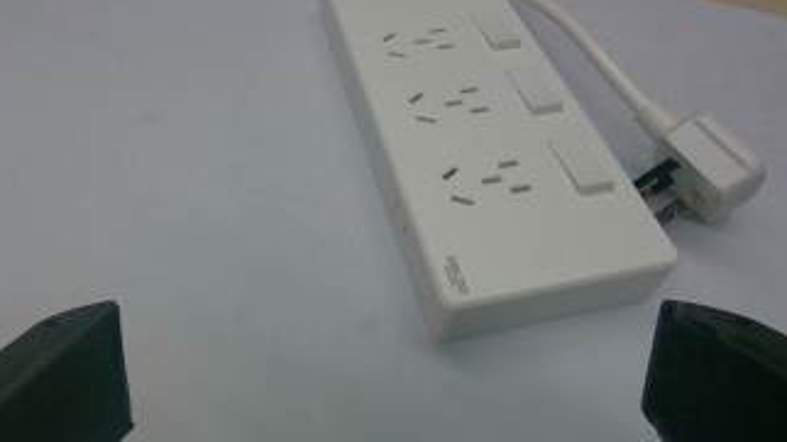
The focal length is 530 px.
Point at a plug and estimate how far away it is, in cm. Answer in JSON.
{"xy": [717, 181], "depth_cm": 19.1}
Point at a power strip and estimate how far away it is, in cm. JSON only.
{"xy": [534, 242], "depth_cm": 18.4}
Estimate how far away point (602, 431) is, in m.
0.17
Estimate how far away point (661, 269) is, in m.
0.18
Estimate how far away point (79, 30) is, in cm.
30.1
